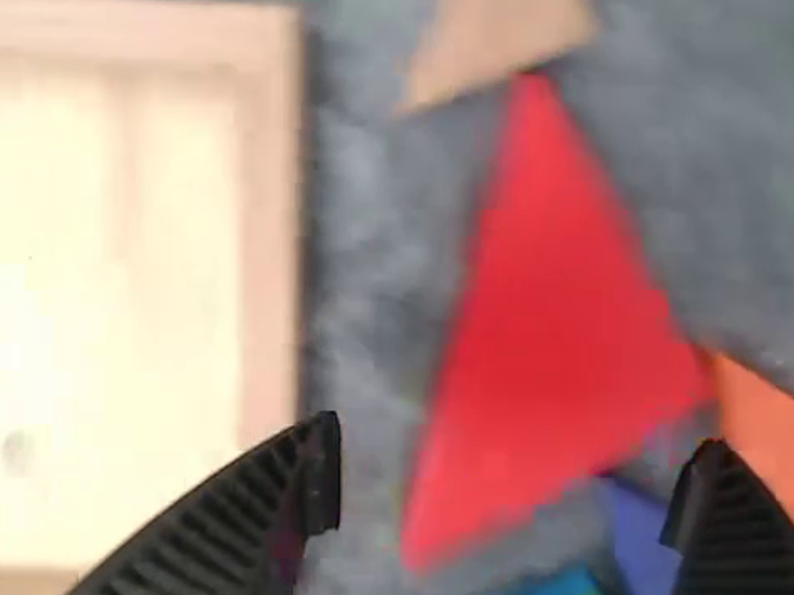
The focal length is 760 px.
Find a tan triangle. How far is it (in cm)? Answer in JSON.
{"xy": [500, 7], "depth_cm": 12.4}
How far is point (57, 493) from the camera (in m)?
0.154
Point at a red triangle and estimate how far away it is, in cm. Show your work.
Location: (550, 336)
Endpoints: (460, 317), (708, 379)
Span in pixels = sqrt((708 - 460)^2 + (379 - 317)^2) = 256 px
True span ≈ 4.7 cm
Distance from the camera = focal length * true span / span in pixels = 760 * 4.7 / 256 = 14.0 cm
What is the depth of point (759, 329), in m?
0.145
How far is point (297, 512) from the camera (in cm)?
10.9
